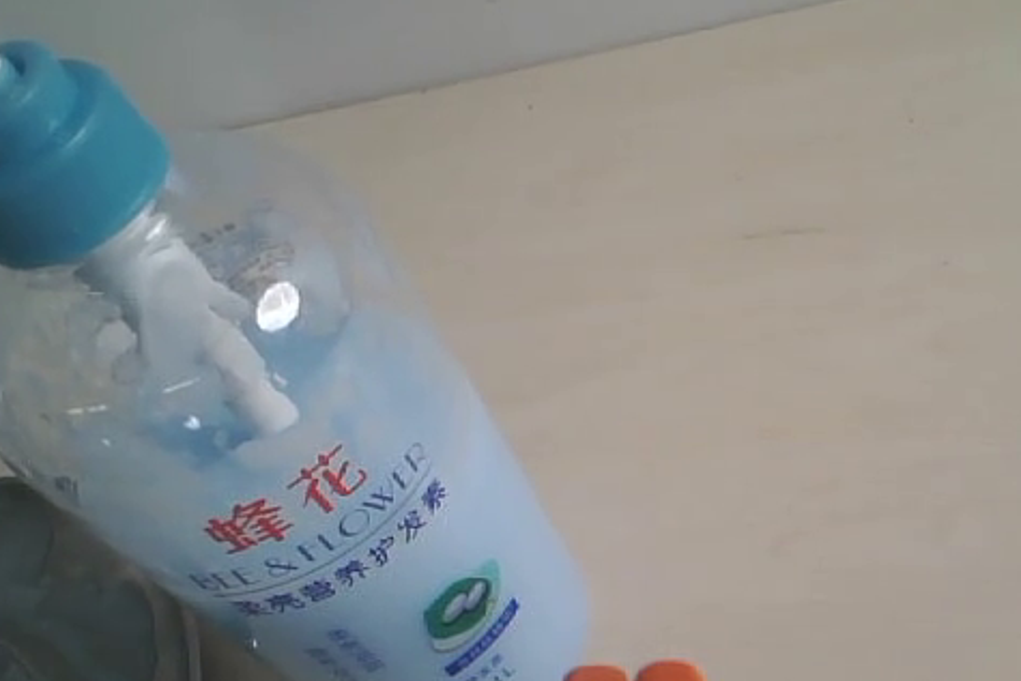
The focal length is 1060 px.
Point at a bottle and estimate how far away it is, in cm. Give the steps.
Pixel: (280, 561)
Edges: (110, 545), (364, 214)
Apparent size = sqrt((364 - 110)^2 + (545 - 214)^2) = 417 px
Physical size: about 8.3 cm
Distance from the camera = focal length * physical size / apparent size = 1060 * 8.3 / 417 = 21.1 cm
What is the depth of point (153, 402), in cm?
19.1
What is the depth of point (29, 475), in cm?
20.5
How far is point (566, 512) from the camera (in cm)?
36.6
